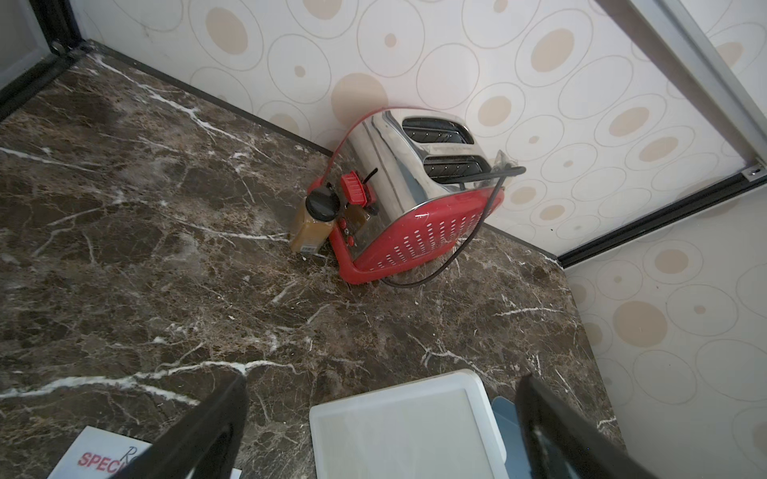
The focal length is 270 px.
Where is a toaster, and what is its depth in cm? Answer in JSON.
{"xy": [408, 173], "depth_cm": 32.1}
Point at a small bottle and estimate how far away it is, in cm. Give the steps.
Pixel: (312, 223)
Edges: (296, 214), (332, 227)
Span in the image = √((332 - 296)² + (227 - 214)²) = 38 px
True span ≈ 5.0 cm
Distance from the camera = focal length × true span / span in the image = 270 × 5.0 / 38 = 35.5 cm
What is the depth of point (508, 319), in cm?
57.5
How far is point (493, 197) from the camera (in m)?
0.369
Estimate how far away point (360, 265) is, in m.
0.392
